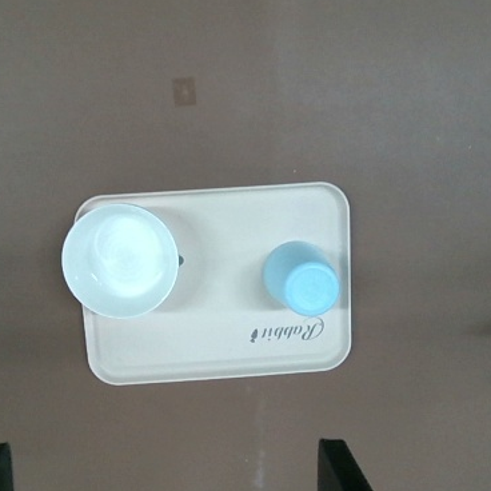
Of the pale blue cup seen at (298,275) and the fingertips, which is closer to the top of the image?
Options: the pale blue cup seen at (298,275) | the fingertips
the pale blue cup seen at (298,275)
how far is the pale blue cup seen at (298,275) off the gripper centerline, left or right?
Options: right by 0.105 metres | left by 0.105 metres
right by 0.105 metres
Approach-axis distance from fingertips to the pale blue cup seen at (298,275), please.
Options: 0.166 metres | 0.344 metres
0.344 metres
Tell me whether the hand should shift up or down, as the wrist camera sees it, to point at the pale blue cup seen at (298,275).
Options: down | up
up
